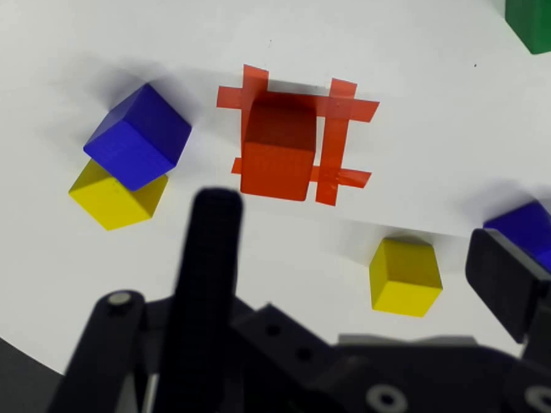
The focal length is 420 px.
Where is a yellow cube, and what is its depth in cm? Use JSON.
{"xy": [405, 276], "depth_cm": 37.7}
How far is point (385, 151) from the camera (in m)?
0.337
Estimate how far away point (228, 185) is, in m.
0.381
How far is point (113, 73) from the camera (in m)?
0.316
